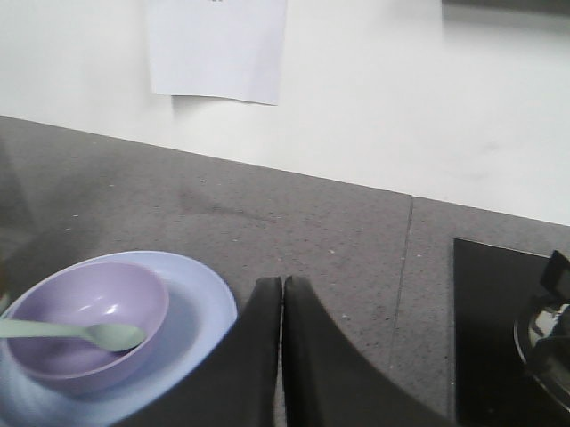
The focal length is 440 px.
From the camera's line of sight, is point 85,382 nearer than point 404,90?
Yes

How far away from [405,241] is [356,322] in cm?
17.2

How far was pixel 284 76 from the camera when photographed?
67.6 cm

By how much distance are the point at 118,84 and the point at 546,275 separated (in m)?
0.71

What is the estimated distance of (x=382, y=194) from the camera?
2.312 ft

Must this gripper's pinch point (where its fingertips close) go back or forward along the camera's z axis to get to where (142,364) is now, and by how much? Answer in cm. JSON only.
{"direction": "forward", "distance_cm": 29.0}

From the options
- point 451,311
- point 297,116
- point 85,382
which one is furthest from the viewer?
point 297,116

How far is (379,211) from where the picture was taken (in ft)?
2.17

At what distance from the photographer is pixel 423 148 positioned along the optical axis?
66.4 cm

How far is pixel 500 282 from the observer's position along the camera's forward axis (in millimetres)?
534

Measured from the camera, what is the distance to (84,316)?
451 mm

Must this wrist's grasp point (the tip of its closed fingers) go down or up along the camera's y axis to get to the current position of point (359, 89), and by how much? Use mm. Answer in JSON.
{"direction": "up", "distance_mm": 190}

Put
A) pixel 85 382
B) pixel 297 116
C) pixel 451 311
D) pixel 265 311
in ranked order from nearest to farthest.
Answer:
1. pixel 265 311
2. pixel 85 382
3. pixel 451 311
4. pixel 297 116

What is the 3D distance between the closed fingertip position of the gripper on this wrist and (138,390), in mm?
328

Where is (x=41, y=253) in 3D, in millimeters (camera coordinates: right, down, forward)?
(-296, 69, 542)

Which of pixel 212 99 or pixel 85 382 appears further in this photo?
pixel 212 99

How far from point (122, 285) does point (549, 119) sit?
0.57 metres

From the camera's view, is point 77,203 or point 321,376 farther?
point 77,203

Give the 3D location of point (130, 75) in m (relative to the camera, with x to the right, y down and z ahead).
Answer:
(-0.264, -0.211, 0.761)

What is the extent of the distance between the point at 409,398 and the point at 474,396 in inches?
15.56

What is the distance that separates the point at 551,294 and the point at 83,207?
608mm

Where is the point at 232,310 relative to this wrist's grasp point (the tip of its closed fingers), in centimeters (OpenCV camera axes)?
(-5.3, 8.3, 32.2)

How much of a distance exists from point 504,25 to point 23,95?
833 millimetres

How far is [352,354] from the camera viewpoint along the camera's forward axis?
8.0 cm

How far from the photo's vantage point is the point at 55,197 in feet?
2.13

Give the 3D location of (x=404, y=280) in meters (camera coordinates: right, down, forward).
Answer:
(0.145, 0.100, 0.535)

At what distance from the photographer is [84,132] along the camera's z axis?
84.7 centimetres
